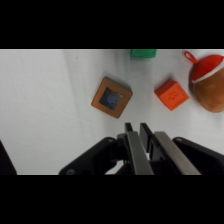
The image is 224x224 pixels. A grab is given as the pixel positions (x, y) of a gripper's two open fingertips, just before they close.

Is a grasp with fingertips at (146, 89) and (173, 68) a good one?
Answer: No

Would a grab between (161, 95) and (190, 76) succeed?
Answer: No

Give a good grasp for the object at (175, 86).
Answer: [[157, 103], [181, 85]]

